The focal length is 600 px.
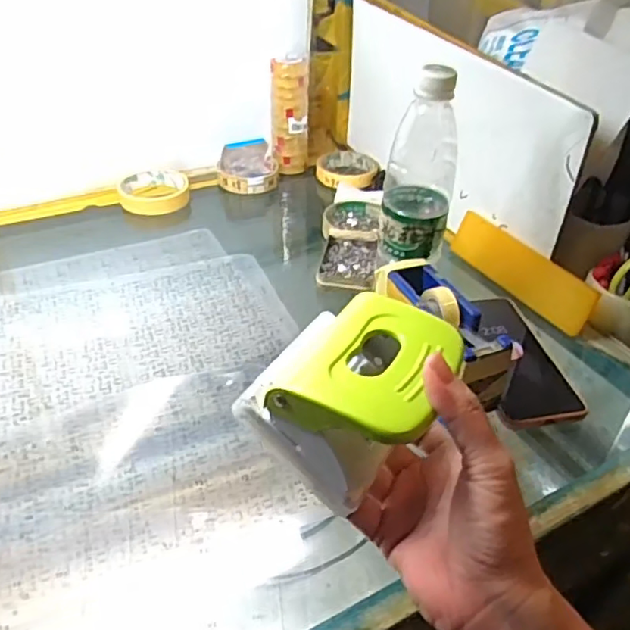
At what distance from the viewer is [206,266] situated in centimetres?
66.5

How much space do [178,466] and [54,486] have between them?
0.280 feet

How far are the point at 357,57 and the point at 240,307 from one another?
45.1 centimetres

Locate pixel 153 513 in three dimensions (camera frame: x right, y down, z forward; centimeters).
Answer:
(-11.1, 13.6, 40.8)

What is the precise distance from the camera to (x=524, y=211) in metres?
0.630

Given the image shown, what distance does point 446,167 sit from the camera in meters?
0.539

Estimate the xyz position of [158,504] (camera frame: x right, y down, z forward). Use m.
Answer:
(-0.109, 0.132, 0.414)

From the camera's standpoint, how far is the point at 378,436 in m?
0.259

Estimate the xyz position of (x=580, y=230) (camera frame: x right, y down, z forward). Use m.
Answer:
(0.276, -0.087, 0.614)

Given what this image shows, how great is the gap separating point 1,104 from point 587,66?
752 mm

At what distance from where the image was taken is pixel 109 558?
381 mm

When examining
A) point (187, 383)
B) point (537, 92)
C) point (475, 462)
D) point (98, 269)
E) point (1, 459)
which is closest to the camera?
point (475, 462)

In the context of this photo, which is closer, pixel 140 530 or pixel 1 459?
pixel 140 530

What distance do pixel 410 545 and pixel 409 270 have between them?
0.280m

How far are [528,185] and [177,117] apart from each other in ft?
1.810

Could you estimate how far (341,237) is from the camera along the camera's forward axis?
2.306 ft

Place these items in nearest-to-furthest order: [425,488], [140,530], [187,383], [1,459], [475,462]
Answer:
[475,462]
[425,488]
[140,530]
[1,459]
[187,383]

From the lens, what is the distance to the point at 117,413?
483mm

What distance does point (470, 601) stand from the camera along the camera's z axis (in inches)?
10.25

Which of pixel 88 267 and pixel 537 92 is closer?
pixel 537 92

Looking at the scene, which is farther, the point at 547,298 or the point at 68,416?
the point at 547,298

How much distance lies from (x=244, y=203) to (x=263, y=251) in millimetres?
141

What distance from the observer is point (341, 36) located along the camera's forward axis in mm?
851
